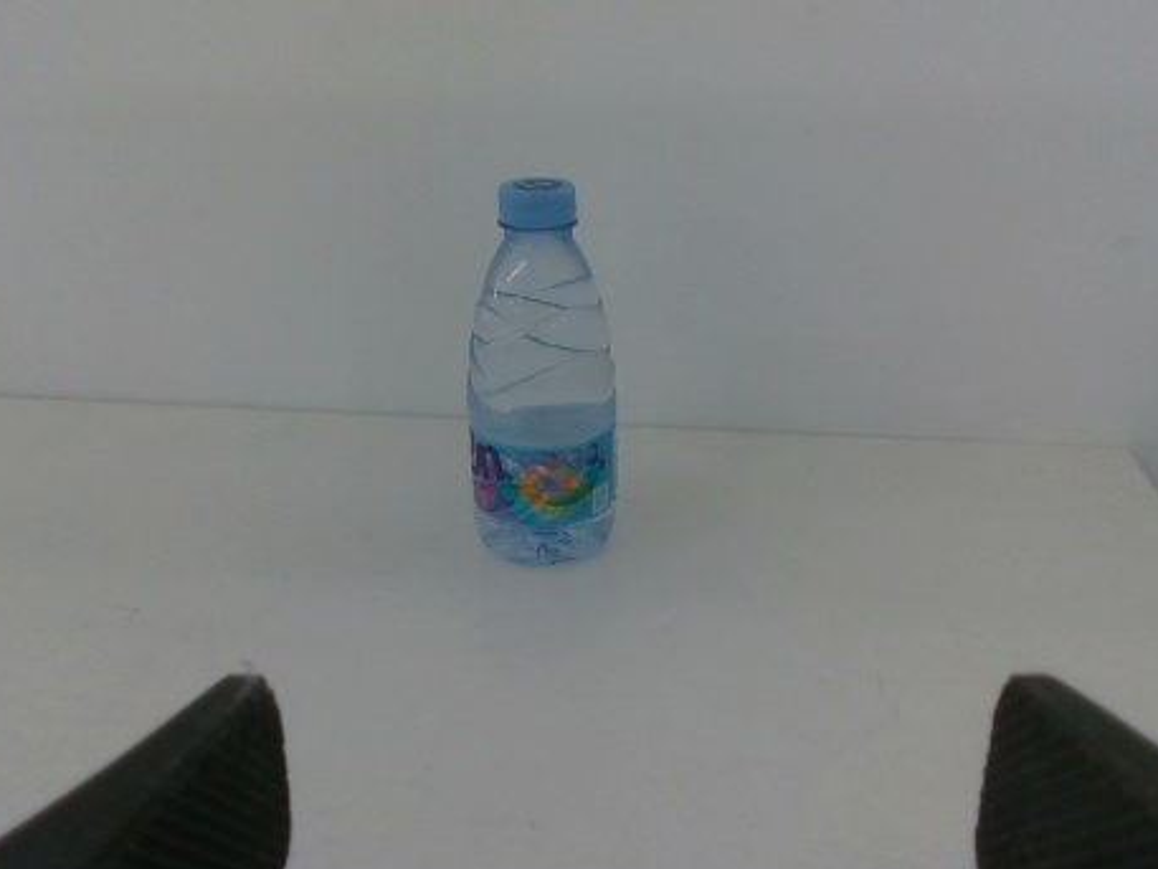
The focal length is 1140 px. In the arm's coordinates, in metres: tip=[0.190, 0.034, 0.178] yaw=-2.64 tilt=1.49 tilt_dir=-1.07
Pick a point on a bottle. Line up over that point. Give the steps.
Bottle: pixel (538, 345)
Spot straight below the gripper: below the picture
Offset right in the picture ≈ -0.021 m
Offset up in the picture ≈ 0.342 m
Picture right, in the arm's axes = (cos(yaw), sin(yaw)) = (cos(-2.64), sin(-2.64)) = (-0.877, -0.481)
Picture up, in the arm's axes = (-sin(yaw), cos(yaw)) = (0.481, -0.877)
Move = offset right · picture right + offset up · picture up = -0.021 · (-0.877, -0.481) + 0.342 · (0.481, -0.877) = (0.183, -0.290) m
Target = tip + move = (0.190, 0.034) + (0.183, -0.290) = (0.373, -0.256) m
Distance to move = √(0.183² + (-0.290)²) = 0.343 m
Lined up already (within 0.02 m)? 0.343 ≥ 0.02, so no
